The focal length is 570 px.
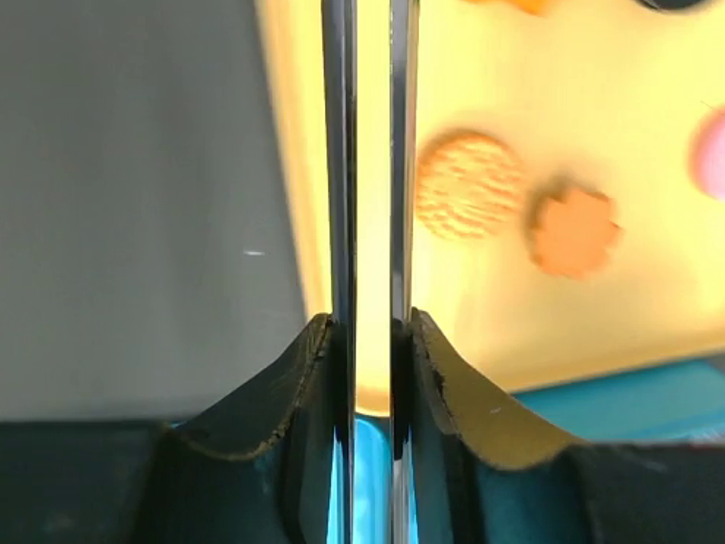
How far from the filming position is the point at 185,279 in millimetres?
251

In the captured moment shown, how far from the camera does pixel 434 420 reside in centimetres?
8.1

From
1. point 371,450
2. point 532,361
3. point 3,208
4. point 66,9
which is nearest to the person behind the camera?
point 66,9

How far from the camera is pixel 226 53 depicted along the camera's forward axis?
22.0cm

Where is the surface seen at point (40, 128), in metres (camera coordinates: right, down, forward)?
(-0.125, -0.056, 0.219)

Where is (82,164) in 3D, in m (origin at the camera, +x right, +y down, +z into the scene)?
(-0.112, -0.043, 0.227)

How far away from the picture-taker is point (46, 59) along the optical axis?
0.211m

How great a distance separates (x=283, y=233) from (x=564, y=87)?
0.454 ft

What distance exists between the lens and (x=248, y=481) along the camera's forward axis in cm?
4.6

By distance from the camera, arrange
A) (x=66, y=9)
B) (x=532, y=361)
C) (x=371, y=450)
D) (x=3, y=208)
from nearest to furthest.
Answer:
(x=66, y=9) → (x=3, y=208) → (x=371, y=450) → (x=532, y=361)

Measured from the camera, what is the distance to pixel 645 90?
9.91 inches

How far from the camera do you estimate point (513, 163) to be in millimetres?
250

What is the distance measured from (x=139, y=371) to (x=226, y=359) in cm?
3.9

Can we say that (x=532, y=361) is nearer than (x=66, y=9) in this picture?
No

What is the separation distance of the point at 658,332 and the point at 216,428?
0.288m

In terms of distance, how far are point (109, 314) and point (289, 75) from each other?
0.129 meters

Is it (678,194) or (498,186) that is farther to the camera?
(678,194)

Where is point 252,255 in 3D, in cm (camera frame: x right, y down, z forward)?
(-4.8, -0.7, 25.2)

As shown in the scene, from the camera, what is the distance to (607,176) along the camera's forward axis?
265mm

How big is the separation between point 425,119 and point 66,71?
14.2 centimetres

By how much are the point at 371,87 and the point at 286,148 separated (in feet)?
0.141

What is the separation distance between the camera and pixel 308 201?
24.5cm
